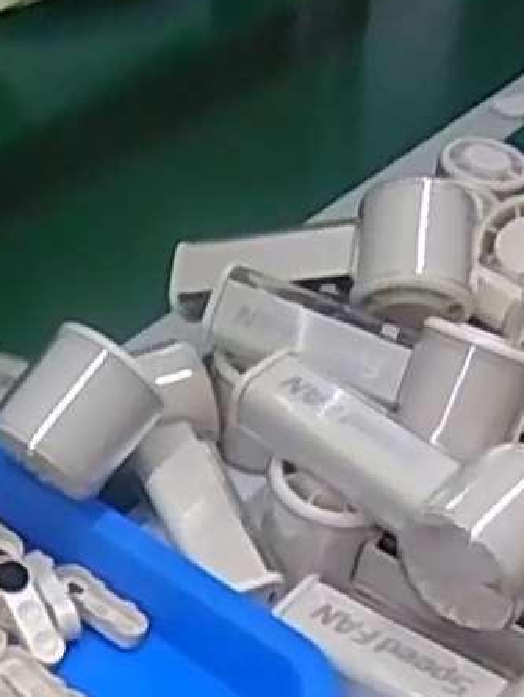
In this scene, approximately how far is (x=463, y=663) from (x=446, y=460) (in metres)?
0.08

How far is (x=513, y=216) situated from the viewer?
25.10 inches

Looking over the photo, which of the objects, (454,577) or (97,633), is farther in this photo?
(97,633)

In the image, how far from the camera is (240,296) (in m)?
0.56

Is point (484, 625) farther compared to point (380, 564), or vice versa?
point (380, 564)

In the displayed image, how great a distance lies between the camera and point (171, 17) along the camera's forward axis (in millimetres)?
1258

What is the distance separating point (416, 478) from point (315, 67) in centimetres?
101.3

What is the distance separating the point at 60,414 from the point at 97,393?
0.059 ft

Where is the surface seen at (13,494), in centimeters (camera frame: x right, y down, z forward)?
(-11.4, 6.7, 55.6)

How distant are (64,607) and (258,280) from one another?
173 millimetres

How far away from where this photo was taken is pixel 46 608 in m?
0.51

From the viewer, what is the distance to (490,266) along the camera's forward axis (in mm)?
625

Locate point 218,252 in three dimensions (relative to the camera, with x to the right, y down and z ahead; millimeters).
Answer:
(-22, -48, 607)

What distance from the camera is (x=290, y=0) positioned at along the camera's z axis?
136.5cm

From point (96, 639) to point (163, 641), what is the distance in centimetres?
2.9

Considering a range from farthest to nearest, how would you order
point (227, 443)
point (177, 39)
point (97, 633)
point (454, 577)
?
1. point (177, 39)
2. point (227, 443)
3. point (97, 633)
4. point (454, 577)

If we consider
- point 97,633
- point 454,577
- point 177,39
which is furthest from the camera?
point 177,39

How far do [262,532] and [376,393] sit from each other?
81mm

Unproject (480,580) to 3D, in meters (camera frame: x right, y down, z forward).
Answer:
(0.083, 0.088, 0.452)

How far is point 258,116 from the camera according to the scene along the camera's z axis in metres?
1.42

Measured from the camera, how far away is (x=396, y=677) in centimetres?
47.5

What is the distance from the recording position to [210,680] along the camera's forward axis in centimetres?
49.7
